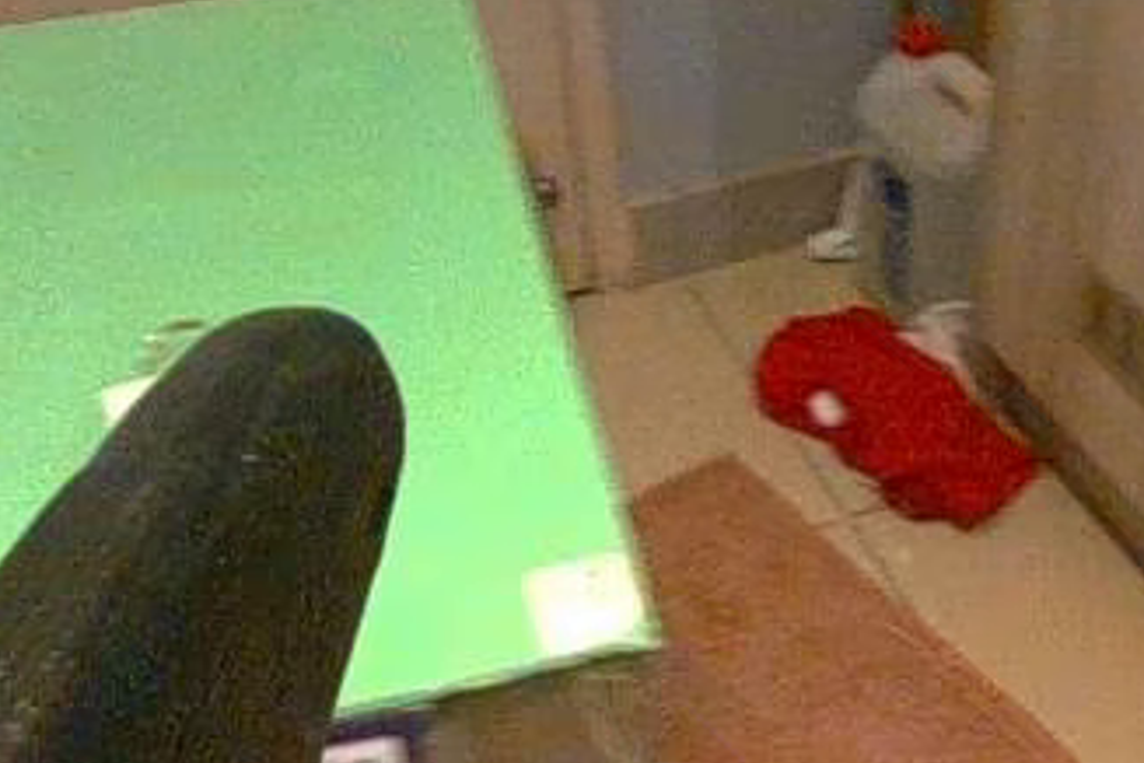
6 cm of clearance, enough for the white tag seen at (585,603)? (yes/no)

Yes.

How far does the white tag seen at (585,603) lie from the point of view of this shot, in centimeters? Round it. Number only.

35

